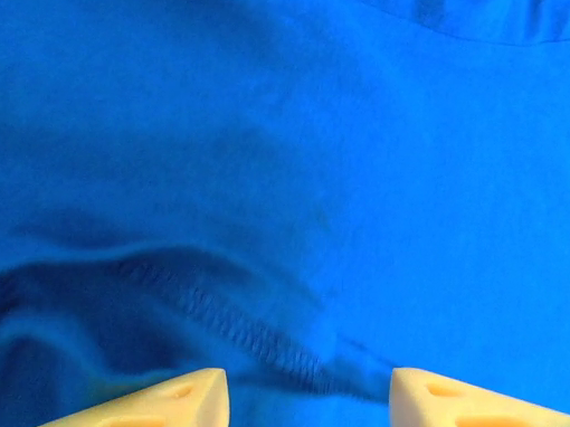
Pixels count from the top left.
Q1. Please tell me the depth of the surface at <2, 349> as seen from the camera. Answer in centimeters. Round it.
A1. 9 centimeters

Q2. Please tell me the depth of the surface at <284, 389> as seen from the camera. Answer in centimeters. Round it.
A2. 12 centimeters

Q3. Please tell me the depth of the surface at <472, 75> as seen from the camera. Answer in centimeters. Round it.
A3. 15 centimeters

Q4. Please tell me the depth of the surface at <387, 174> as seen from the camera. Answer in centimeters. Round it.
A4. 13 centimeters

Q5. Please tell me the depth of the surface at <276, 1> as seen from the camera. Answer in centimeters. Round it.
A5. 11 centimeters

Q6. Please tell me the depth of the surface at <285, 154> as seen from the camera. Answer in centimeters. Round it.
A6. 12 centimeters

